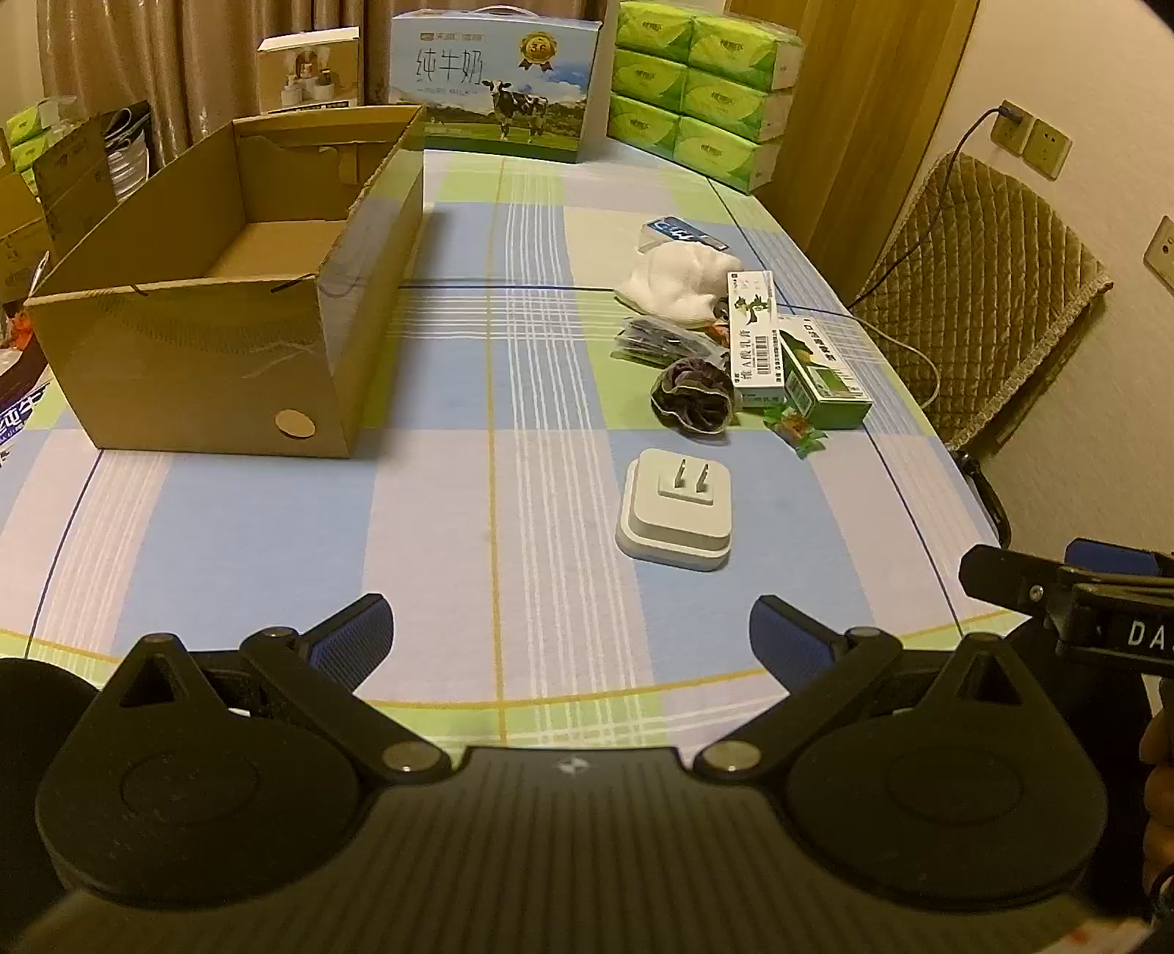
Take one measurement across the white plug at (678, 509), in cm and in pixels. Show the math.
Physical span ≈ 6.3 cm
Opposite edges: (668, 564), (689, 456)
Span in the image = √((689 − 668)² + (564 − 456)²) = 110 px
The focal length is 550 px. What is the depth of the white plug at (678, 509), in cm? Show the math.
Distance from the camera = focal length × physical span / span in the image = 550 × 6.3 / 110 = 31.5 cm
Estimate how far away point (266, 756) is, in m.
0.054
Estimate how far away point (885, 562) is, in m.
0.322
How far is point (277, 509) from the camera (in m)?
0.286
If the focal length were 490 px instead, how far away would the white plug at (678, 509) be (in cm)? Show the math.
Distance from the camera = focal length × physical span / span in the image = 490 × 6.3 / 110 = 28.1 cm
